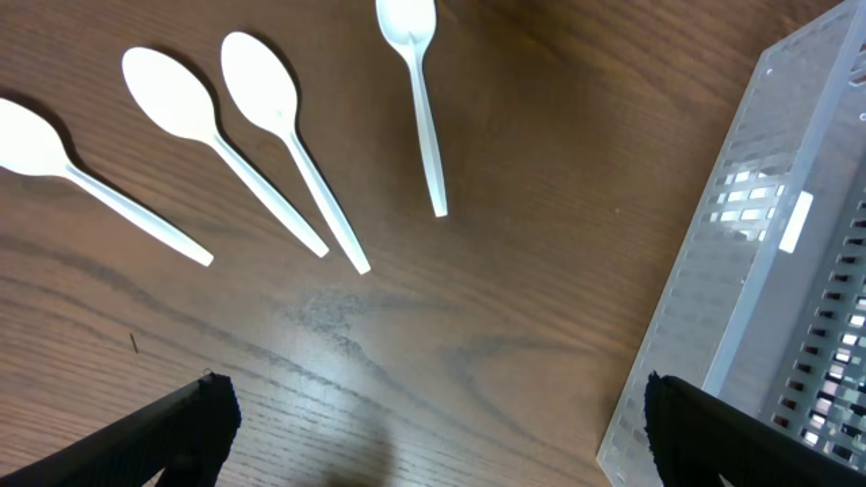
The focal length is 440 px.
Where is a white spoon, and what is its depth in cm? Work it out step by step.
Pixel: (260, 83)
Endpoints: (229, 34), (370, 268)
Span in the image = √((370 - 229)² + (268 - 34)²) = 273 px
True span ≈ 17.1 cm
Distance from the camera = focal length · true span / span in the image = 440 · 17.1 / 273 = 27.6 cm
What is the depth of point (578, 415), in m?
0.308
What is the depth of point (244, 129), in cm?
28.4
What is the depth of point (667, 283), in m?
0.308
